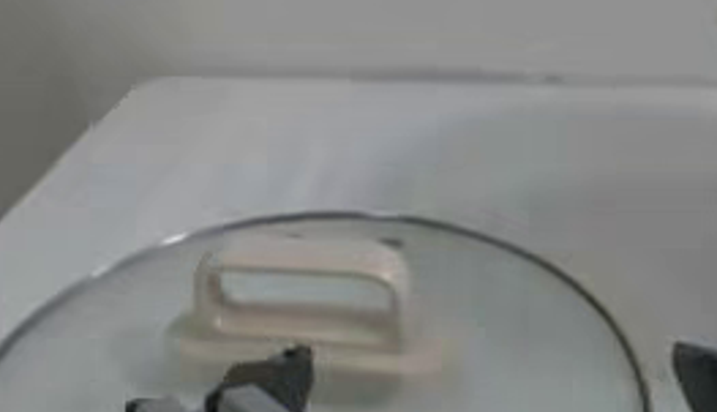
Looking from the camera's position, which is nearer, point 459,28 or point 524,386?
point 524,386

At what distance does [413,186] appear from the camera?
545mm

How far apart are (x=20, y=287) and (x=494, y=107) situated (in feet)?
1.11

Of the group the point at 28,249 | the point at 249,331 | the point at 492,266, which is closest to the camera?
the point at 249,331

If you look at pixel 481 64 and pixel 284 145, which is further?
pixel 481 64

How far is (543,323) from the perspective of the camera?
416 millimetres

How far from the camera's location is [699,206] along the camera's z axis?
1.673 feet

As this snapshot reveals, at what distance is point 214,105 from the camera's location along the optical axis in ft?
2.19

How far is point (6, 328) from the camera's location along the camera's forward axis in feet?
1.44

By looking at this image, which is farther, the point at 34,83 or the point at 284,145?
the point at 34,83

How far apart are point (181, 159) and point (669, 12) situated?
369mm

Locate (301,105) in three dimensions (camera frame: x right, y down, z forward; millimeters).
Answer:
(-40, -74, 663)

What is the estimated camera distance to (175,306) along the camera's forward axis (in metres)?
0.44

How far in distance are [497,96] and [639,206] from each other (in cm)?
17.8

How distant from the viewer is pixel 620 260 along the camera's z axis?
465mm

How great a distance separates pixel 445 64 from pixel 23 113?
34.9 cm

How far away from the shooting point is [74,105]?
0.75 meters

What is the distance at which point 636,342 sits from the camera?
406 millimetres

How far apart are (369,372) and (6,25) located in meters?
0.48

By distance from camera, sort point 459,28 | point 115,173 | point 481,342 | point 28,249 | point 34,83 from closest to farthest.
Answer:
point 481,342 → point 28,249 → point 115,173 → point 459,28 → point 34,83

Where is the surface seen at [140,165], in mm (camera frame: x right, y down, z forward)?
(-137, -27, 587)

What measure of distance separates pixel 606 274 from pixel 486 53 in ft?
0.90

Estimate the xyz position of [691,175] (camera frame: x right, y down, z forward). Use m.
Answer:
(0.208, -0.018, 0.541)
